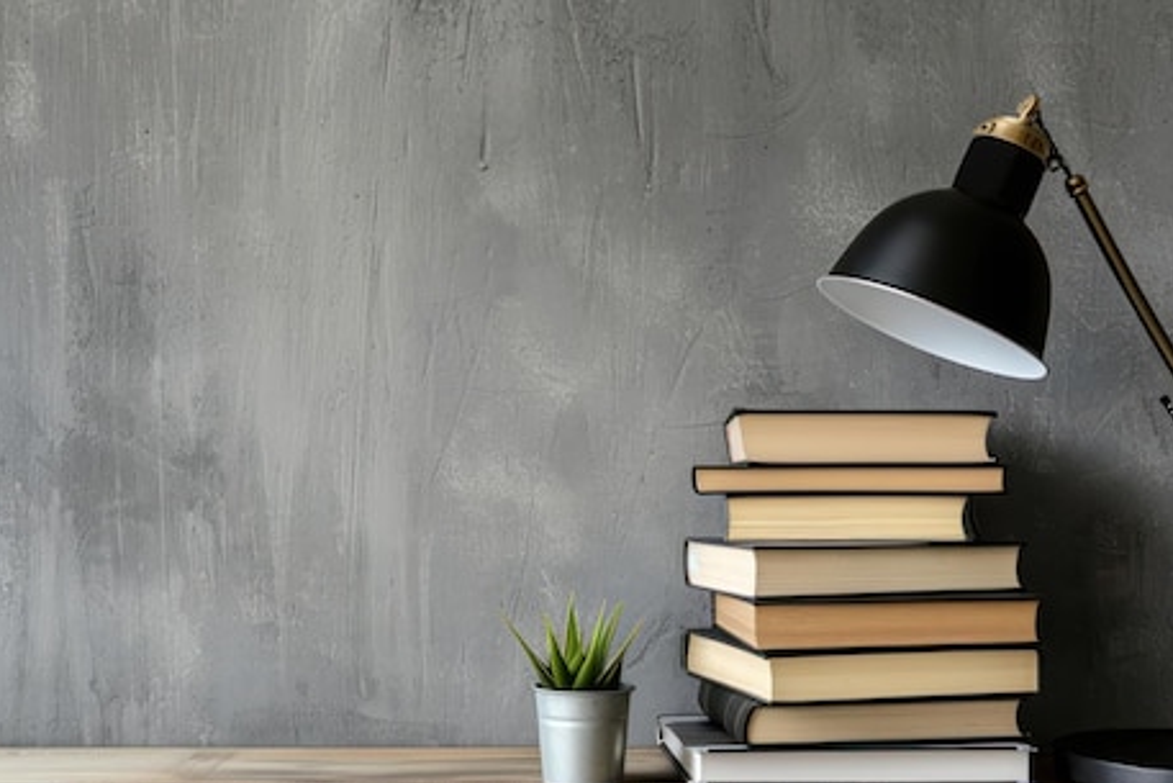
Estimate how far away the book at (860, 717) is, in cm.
121.9
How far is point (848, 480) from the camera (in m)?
1.27
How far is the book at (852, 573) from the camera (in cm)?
123.0
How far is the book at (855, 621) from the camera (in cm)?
121.9
